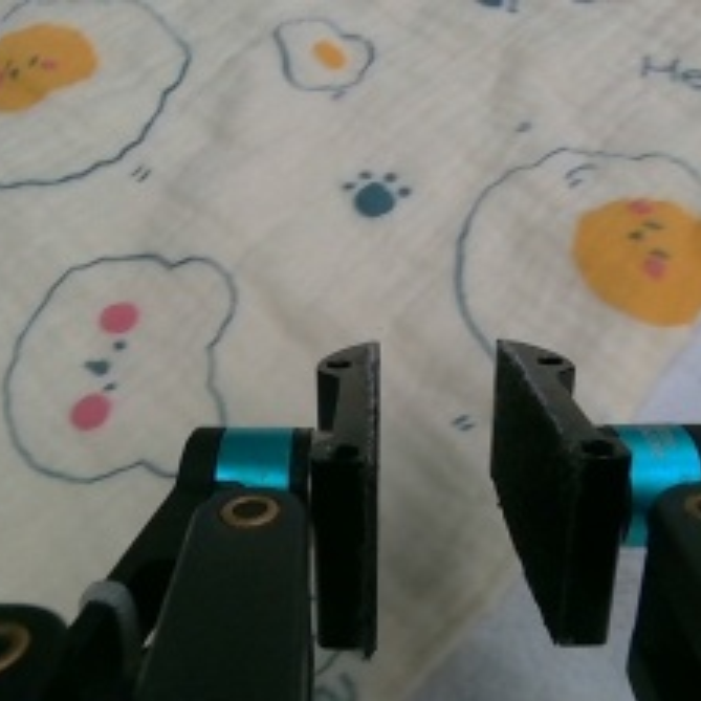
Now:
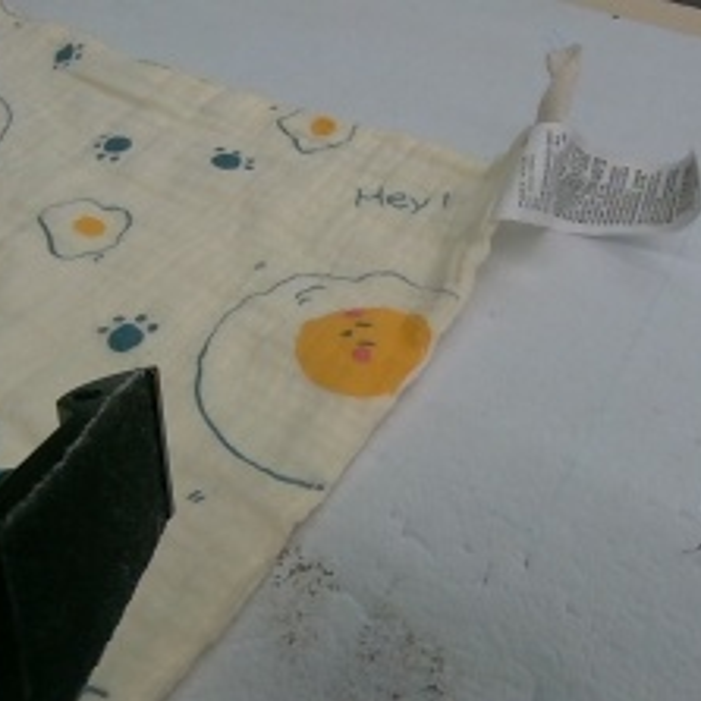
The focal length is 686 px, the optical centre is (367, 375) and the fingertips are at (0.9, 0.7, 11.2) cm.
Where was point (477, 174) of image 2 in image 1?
out of view
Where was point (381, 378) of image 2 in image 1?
[678, 304]
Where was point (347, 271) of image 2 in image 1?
[624, 149]
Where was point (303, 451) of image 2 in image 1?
[586, 383]
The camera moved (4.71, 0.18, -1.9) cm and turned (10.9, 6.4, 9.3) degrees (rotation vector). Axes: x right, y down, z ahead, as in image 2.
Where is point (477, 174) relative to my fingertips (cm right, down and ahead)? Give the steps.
Same point in image 1: out of view, so can't triangulate
Depth by eye ≈ 23.8 cm
Right of the camera = (x - centre x) · depth / focal length = (477 - 367) · 23.8 / 686 = 3.8 cm
Down from the camera = (y - centre y) · depth / focal length = (174 - 375) · 23.8 / 686 = -7.0 cm
From the fingertips = (right, down, depth) - fingertips = (3.8, -7.0, 23.8) - (0.9, 0.7, 11.2) = (2.9, -7.7, 12.6) cm
If I closed now, would that point be between the fingertips? no
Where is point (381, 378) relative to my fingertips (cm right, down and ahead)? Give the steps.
Same point in image 1: (678, 304)
Lens distortion: small
With the camera's turn undone = (678, 304) rotated by (-10.9, -6.4, -9.3) degrees = (584, 394)
Shift in x = 584 - 381 = 203 px
Pixels from centre = 584 - 367 = 217 px
Depth = (focal length · move right - pixels from centre · move ahead) / shift = (686 · 4.71 - 217 · (-1.9)) / 203 = (3231.06 - (-412.3)) / 203 = 3643.36 / 203 = 17.9 cm
Right of the camera = (x - centre x) · depth / focal length = (381 - 367) · 17.9 / 686 = 0.4 cm
Down from the camera = (y - centre y) · depth / focal length = (378 - 375) · 17.9 / 686 = 0.1 cm
From the fingertips = (right, down, depth) - fingertips = (0.4, 0.1, 17.9) - (0.9, 0.7, 11.2) = (-0.5, -0.6, 6.7) cm
If I closed now, would that point be between the fingertips? no
